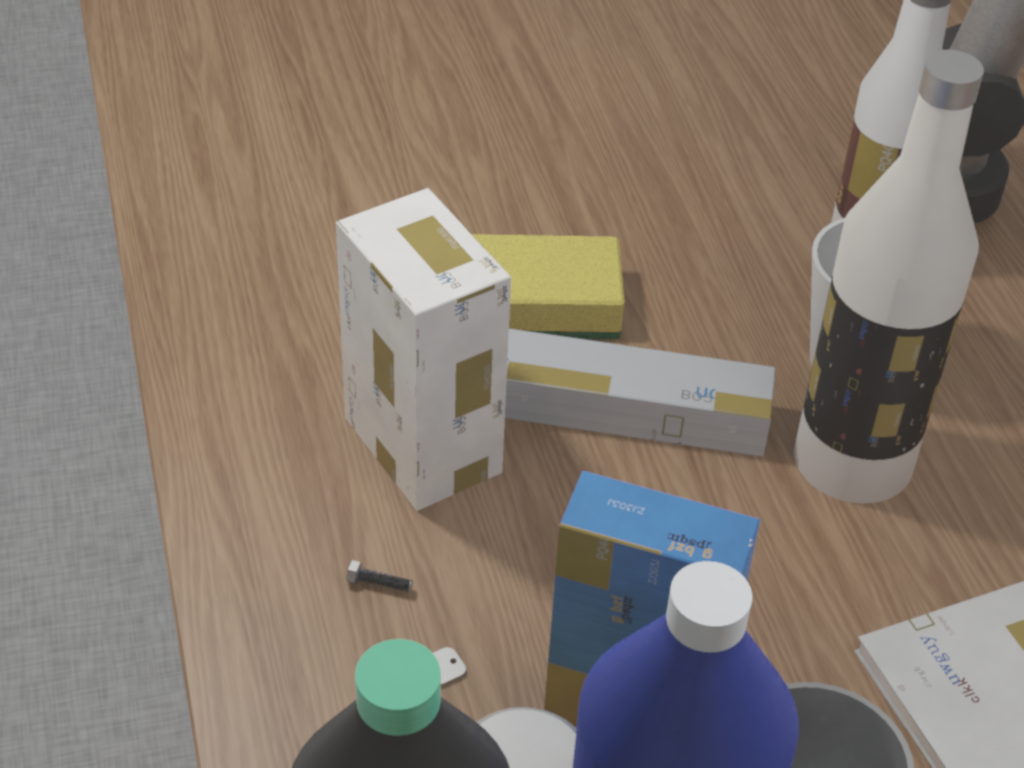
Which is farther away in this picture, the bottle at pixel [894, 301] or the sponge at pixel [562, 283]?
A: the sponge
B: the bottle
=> A
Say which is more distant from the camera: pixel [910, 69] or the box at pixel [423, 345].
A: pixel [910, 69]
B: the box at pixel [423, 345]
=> A
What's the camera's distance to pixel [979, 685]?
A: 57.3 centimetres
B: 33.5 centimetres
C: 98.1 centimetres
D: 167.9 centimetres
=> C
